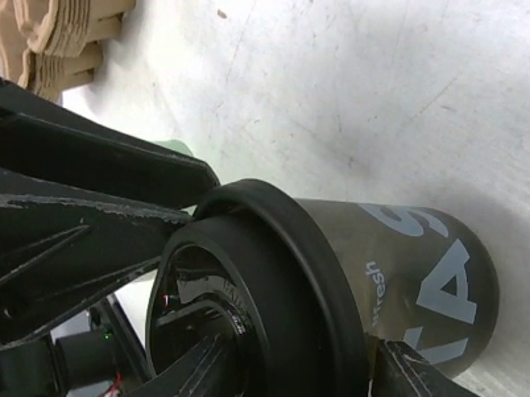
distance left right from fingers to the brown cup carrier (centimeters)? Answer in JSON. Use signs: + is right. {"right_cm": -17.8}
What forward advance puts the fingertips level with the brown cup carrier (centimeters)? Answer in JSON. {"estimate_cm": 30.8}
